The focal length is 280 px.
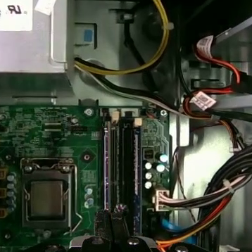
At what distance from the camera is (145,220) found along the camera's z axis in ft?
0.880

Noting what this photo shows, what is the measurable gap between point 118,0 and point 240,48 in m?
0.125

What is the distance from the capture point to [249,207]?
314 millimetres

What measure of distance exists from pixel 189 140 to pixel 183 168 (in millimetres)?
29

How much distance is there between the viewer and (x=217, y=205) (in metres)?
0.236

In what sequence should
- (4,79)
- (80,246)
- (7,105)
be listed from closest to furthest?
(80,246), (4,79), (7,105)

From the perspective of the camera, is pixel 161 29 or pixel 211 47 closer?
pixel 211 47

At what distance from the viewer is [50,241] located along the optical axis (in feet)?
0.864

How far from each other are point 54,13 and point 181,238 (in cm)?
19.9

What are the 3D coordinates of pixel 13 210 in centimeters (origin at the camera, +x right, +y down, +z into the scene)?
(-10.5, 7.9, 25.2)

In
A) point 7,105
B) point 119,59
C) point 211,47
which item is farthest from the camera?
point 119,59

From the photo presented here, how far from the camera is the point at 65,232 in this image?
263 millimetres

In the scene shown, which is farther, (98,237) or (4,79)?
(4,79)

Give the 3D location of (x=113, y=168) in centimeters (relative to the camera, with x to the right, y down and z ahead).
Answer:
(-1.2, 4.0, 26.5)

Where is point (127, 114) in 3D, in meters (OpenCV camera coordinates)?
(0.001, -0.011, 0.255)

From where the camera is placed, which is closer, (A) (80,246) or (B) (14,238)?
(A) (80,246)

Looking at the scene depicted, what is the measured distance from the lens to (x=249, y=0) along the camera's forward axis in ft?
0.590

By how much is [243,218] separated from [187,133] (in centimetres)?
11.2

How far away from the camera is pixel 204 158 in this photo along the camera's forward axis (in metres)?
0.302

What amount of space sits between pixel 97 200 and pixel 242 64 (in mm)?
200

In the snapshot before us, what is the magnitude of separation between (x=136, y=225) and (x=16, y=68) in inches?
7.56

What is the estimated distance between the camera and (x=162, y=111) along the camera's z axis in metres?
0.275

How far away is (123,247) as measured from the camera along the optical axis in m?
0.114
